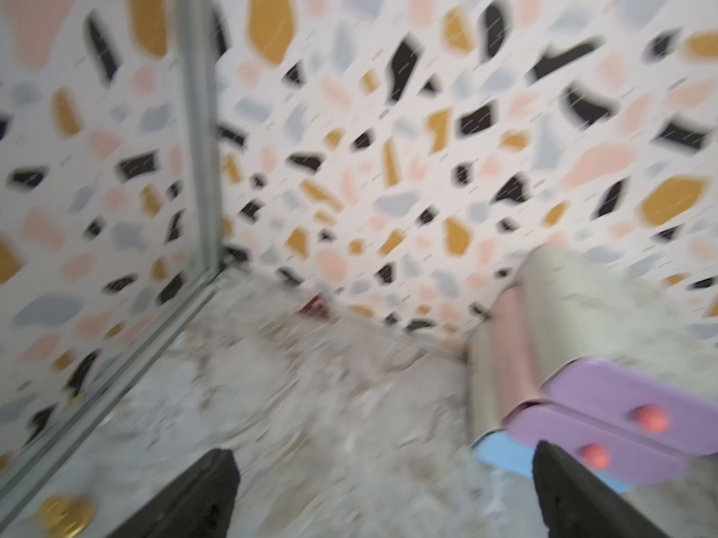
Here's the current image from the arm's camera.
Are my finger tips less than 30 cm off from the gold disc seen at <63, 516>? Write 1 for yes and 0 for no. 0
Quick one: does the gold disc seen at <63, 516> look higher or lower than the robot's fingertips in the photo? lower
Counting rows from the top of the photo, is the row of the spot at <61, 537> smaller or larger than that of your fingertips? larger
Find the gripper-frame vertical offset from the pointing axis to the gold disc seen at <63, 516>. 19.8 cm down
